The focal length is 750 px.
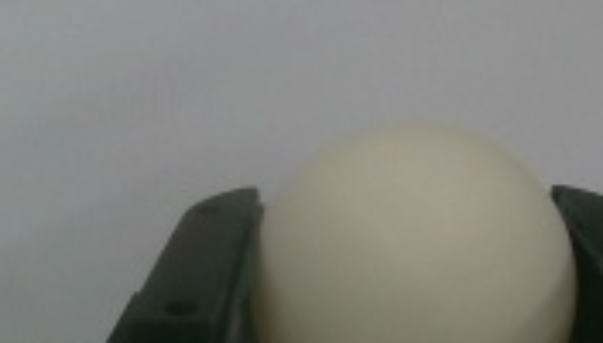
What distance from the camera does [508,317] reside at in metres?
0.070

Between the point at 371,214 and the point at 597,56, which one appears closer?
the point at 371,214

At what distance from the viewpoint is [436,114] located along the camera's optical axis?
233 mm

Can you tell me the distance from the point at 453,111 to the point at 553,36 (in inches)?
2.21

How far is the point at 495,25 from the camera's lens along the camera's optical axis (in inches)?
10.28

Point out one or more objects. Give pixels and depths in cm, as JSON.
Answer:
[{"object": "cream-white ball", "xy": [419, 289], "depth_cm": 6.9}]

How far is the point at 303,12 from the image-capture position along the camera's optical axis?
0.254 meters

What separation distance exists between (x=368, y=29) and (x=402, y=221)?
0.190 metres

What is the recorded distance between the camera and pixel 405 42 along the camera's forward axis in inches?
9.87

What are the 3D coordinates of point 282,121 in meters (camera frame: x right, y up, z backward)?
(-0.005, 0.015, -0.225)

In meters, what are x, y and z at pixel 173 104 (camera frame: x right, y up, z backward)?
(-0.038, 0.020, -0.224)

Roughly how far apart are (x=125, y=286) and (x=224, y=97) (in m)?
0.068

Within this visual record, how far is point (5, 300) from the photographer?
0.183m

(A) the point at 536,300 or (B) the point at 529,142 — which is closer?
(A) the point at 536,300

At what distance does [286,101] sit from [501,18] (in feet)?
0.291

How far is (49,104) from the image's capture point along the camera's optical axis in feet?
0.718

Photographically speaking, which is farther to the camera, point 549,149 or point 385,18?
point 385,18

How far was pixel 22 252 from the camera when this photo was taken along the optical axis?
0.627 ft
